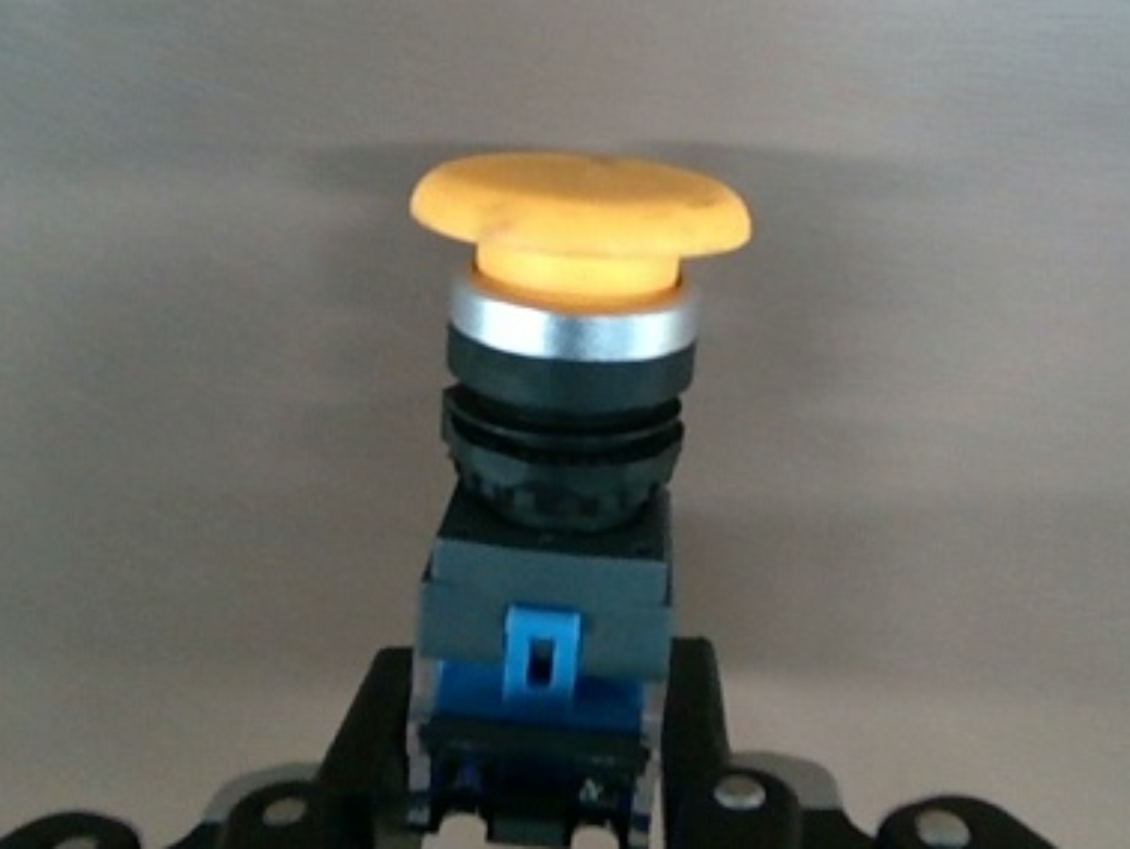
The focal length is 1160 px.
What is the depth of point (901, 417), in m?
0.184
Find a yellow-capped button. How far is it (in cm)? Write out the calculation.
Pixel: (572, 231)
Edges: (437, 231), (748, 231)
Apparent size = 748 - 437 = 311 px
Physical size ≈ 3.6 cm
Depth = focal length · physical size / apparent size = 1160 · 3.6 / 311 = 13.4 cm
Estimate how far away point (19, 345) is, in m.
0.184
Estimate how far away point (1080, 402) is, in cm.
18.2
